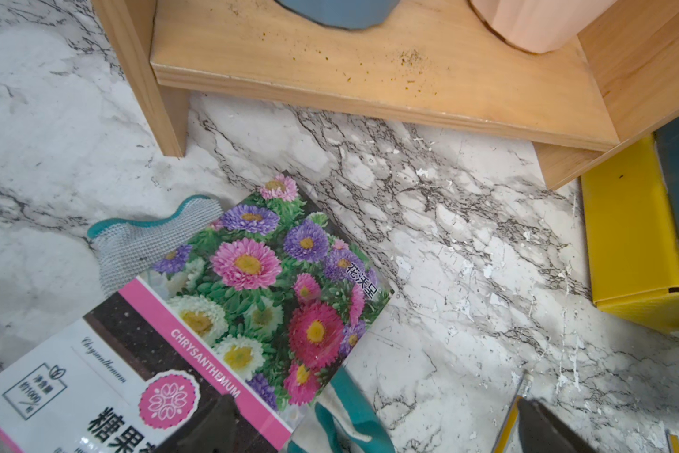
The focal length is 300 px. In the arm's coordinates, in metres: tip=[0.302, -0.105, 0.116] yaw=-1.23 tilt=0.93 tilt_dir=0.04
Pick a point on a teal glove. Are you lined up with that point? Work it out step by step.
Teal glove: pixel (359, 416)
Spot straight below the gripper: (318, 399)
Error right in the image ~ 0.026 m
Error up in the image ~ -0.008 m
Image right, in the arm's axes = (cos(yaw), sin(yaw)) = (cos(-1.23), sin(-1.23)) = (0.334, -0.942)
Image up, in the arm's axes = (-sin(yaw), cos(yaw)) = (0.942, 0.334)
Move = error right * image right + error up * image up = 0.026 * (0.334, -0.942) + (-0.008) * (0.942, 0.334) = (0.001, -0.027) m
Target = tip + move = (0.302, -0.105) + (0.001, -0.027) = (0.303, -0.132) m
Distance to move = sqrt(0.001**2 + (-0.027)**2) = 0.027 m
Lined up (within 0.02 m)? 0.027 >= 0.02, so no
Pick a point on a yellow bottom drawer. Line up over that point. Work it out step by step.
Yellow bottom drawer: pixel (630, 241)
Spot straight below the gripper: (318, 399)
Error right in the image ~ 0.262 m
Error up in the image ~ 0.117 m
Image right, in the arm's axes = (cos(yaw), sin(yaw)) = (cos(-1.23), sin(-1.23)) = (0.334, -0.942)
Image up, in the arm's axes = (-sin(yaw), cos(yaw)) = (0.942, 0.334)
Move = error right * image right + error up * image up = 0.262 * (0.334, -0.942) + 0.117 * (0.942, 0.334) = (0.198, -0.208) m
Target = tip + move = (0.302, -0.105) + (0.198, -0.208) = (0.500, -0.313) m
Distance to move = sqrt(0.198**2 + (-0.208)**2) = 0.287 m
Lined up already (within 0.02 m)? 0.287 >= 0.02, so no
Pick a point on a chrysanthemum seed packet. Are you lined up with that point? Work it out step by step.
Chrysanthemum seed packet: pixel (203, 323)
Spot straight below the gripper: (318, 399)
Error right in the image ~ -0.065 m
Error up in the image ~ 0.036 m
Image right, in the arm's axes = (cos(yaw), sin(yaw)) = (cos(-1.23), sin(-1.23)) = (0.334, -0.942)
Image up, in the arm's axes = (-sin(yaw), cos(yaw)) = (0.942, 0.334)
Move = error right * image right + error up * image up = -0.065 * (0.334, -0.942) + 0.036 * (0.942, 0.334) = (0.012, 0.073) m
Target = tip + move = (0.302, -0.105) + (0.012, 0.073) = (0.314, -0.032) m
Distance to move = sqrt(0.012**2 + 0.073**2) = 0.074 m
Lined up (within 0.02 m)? 0.074 >= 0.02, so no
